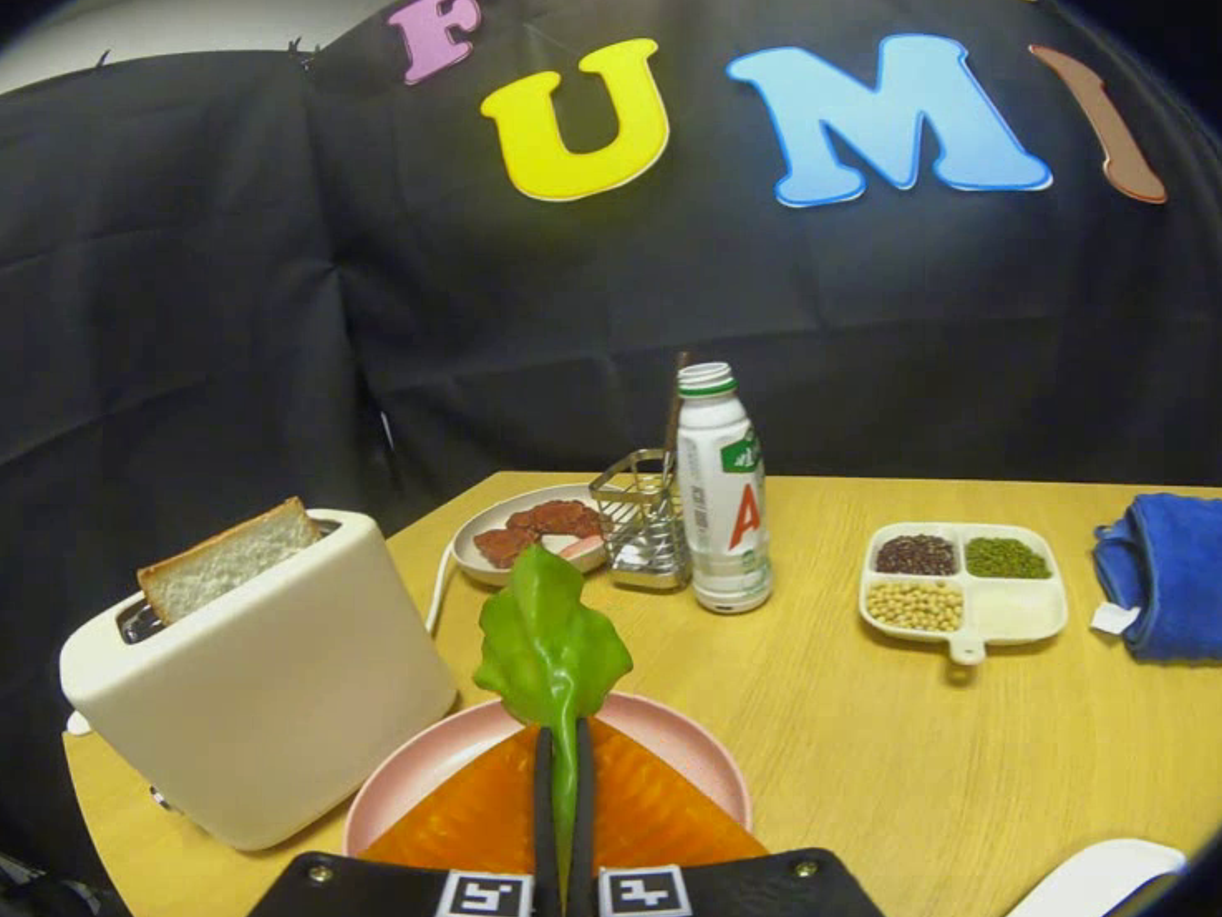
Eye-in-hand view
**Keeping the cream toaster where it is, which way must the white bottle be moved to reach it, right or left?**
left

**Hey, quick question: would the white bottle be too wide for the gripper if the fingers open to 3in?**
no

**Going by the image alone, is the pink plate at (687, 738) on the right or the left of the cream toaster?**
right

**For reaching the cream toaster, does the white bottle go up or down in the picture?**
down

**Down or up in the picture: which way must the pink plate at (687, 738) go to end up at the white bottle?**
up

